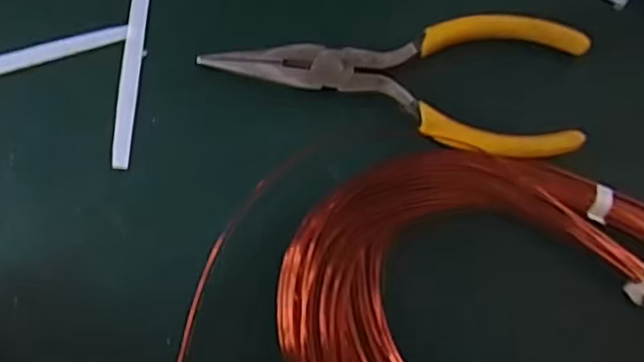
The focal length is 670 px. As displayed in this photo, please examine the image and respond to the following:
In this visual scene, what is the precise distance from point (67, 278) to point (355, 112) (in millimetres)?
106

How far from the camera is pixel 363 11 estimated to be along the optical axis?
0.962 feet

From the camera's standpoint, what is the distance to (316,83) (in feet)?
0.710

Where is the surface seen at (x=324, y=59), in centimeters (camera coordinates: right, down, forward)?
(0.1, -3.9, 21.8)

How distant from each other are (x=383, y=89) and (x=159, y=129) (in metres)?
0.073

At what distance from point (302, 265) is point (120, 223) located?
0.060 metres

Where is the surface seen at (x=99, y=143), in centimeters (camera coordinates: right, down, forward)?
(-7.2, -1.2, 21.4)

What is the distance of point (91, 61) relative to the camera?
0.719 ft

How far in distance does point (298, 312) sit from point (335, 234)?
0.026m

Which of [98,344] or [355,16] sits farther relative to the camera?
[355,16]

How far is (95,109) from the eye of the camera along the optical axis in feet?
0.709

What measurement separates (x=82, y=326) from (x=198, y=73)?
0.089 meters

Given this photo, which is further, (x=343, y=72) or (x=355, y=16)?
(x=355, y=16)

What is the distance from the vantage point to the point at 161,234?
0.211 metres

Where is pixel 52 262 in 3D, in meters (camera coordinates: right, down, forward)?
(-0.085, 0.026, 0.207)

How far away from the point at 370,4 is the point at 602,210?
0.434ft

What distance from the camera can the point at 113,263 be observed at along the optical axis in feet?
0.687

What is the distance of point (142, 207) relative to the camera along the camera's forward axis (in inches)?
8.35

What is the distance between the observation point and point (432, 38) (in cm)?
22.2

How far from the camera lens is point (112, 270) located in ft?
0.686
